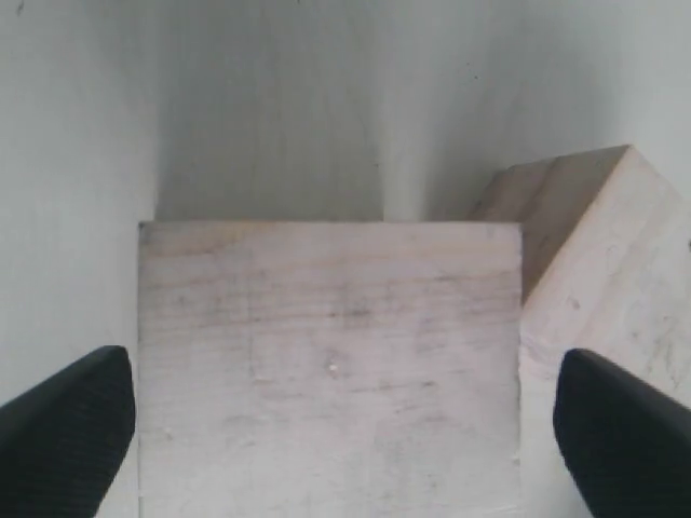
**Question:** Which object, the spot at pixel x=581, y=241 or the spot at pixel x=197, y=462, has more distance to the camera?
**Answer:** The spot at pixel x=581, y=241.

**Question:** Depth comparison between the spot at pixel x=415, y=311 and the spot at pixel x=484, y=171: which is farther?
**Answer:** The spot at pixel x=484, y=171.

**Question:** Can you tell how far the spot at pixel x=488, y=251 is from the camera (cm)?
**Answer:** ~11.4 centimeters.

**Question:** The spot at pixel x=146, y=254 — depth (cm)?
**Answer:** ~9.5 centimeters.

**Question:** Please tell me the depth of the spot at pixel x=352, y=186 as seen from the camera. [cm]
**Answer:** ~18.5 centimeters.

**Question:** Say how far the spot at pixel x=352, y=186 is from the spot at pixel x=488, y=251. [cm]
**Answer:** ~8.0 centimeters.

